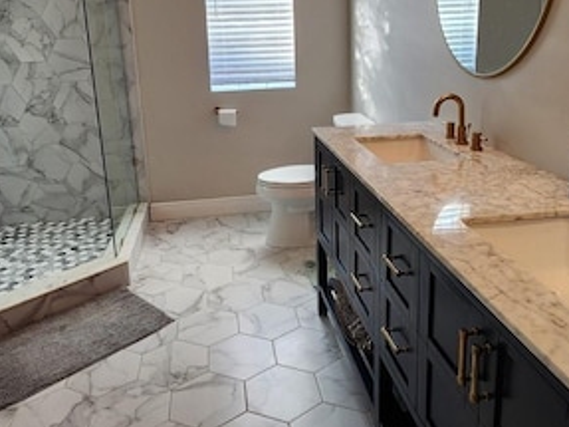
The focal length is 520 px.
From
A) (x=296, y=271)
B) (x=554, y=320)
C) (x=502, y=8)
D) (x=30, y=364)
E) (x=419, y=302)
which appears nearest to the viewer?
(x=554, y=320)

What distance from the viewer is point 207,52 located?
351cm

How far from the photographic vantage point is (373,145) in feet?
7.21

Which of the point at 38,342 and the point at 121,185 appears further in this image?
the point at 121,185

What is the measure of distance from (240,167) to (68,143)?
4.11 feet

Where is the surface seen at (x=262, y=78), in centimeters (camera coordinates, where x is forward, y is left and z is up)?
(365, 16, 100)

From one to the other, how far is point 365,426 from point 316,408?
7.7 inches

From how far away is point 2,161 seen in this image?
12.0 feet

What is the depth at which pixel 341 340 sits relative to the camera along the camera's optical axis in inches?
93.0

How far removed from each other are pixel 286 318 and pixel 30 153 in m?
2.29

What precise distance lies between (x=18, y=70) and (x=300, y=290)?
2434 millimetres

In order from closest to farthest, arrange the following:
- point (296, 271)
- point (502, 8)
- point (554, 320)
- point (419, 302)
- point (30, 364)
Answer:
point (554, 320) → point (419, 302) → point (502, 8) → point (30, 364) → point (296, 271)

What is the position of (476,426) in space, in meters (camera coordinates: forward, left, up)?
(1.14, -0.39, -0.41)

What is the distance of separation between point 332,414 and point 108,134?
7.29 feet

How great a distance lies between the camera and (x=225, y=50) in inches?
139

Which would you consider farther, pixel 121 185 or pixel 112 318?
pixel 121 185

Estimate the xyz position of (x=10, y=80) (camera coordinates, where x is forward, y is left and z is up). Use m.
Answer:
(3.47, 1.90, 0.94)

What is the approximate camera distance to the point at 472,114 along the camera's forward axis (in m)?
2.06

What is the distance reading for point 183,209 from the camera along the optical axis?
3.90 metres

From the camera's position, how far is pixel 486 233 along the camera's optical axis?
1333 millimetres

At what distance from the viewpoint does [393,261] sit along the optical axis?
1510 millimetres

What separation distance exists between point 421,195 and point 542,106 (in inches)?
21.7

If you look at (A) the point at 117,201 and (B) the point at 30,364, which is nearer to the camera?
(B) the point at 30,364
